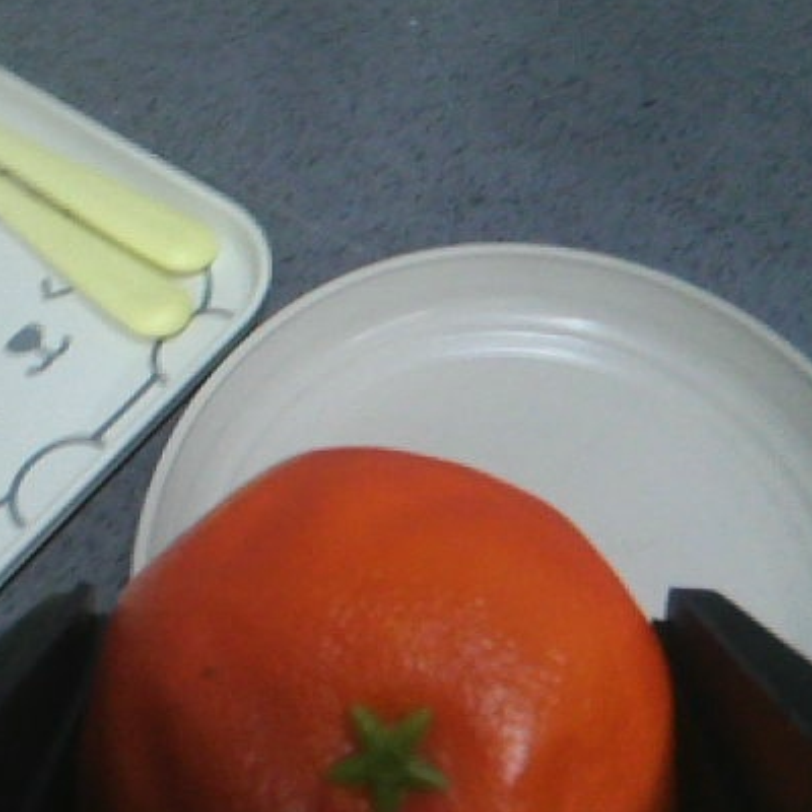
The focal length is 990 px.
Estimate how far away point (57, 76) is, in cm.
36.0
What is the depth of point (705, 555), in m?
0.265
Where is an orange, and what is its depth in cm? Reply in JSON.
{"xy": [380, 719], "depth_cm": 8.7}
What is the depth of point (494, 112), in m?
0.365
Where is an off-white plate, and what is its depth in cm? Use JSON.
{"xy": [577, 374], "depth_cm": 29.1}
